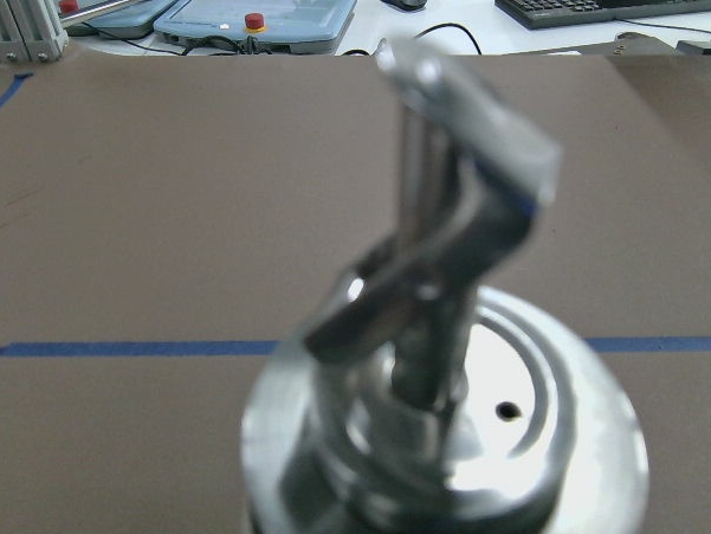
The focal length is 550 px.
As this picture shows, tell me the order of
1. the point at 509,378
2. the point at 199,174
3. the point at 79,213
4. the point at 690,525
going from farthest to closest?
the point at 199,174 → the point at 79,213 → the point at 690,525 → the point at 509,378

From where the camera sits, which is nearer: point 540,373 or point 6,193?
point 540,373

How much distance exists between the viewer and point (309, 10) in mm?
901

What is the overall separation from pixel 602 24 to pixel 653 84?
0.471 meters

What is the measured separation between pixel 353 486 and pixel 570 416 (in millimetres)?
66

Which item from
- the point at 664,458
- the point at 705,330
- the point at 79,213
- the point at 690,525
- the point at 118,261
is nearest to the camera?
the point at 690,525

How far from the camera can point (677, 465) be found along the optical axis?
0.258 meters

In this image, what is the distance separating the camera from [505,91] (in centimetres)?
53.7

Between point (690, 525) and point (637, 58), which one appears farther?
point (637, 58)

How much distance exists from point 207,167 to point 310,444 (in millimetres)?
327

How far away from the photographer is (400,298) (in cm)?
12.9

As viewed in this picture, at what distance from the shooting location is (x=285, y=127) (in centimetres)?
48.7

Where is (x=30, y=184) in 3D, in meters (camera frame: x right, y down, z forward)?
(-0.251, -0.064, 0.423)

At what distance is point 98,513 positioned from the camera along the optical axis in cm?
24.2

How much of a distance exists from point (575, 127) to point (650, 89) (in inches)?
4.83

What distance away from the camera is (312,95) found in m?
0.530

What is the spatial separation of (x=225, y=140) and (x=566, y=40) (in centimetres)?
66.3

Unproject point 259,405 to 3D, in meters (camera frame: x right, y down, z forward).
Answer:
(-0.031, 0.045, 0.179)

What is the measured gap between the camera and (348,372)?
5.96 inches

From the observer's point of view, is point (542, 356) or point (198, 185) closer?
point (542, 356)

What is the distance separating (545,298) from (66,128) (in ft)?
1.394

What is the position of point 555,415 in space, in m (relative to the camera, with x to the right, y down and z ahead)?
(0.057, 0.042, 0.155)

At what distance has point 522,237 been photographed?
116 mm
